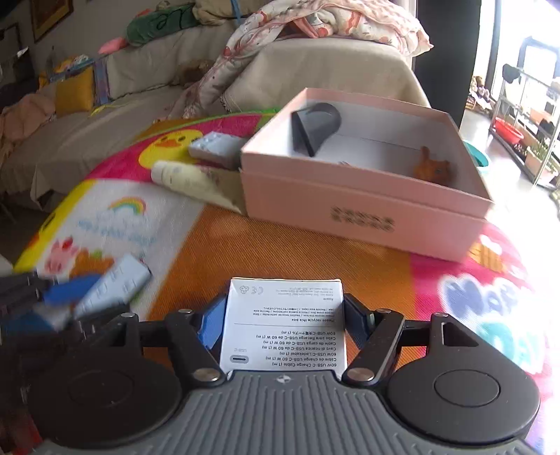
Input: Find the real distance, not the image one, between the pink box at column 368, row 207 and the point at column 188, row 327. Measure in m. Format: JSON
Output: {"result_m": 0.151}
Input: How much farther away does the point at column 67, row 236 sit than the pink box at column 368, row 207 (m)? Format: JSON
Output: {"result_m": 0.045}
Input: Which one is less deep in the scene, the point at column 188, row 327 or the point at column 460, row 176? Format: JSON
Output: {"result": "point at column 188, row 327"}
Input: Find the depth of the point at column 158, row 411. Measure in m. Format: JSON
Output: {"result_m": 0.041}
Input: camera to the point at column 277, row 132 distance pls
Measure in m. Format: JSON
Output: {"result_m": 0.249}
Input: farther from camera: the point at column 469, row 236 or the point at column 120, row 331? Format: JSON
Output: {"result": "point at column 469, row 236"}
Input: Taking depth into account, what's the distance between the point at column 67, row 236 and the point at column 120, row 331 (m)? Format: JSON
Output: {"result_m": 0.252}
